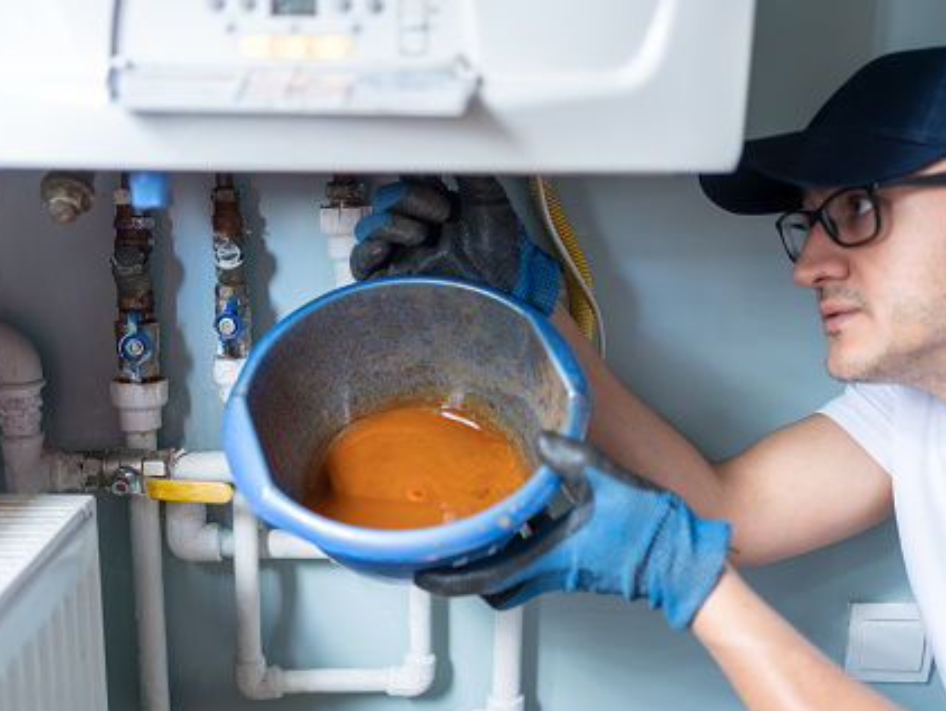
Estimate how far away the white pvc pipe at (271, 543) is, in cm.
113.3
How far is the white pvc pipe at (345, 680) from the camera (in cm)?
116.9
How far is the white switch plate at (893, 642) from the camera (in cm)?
124.9
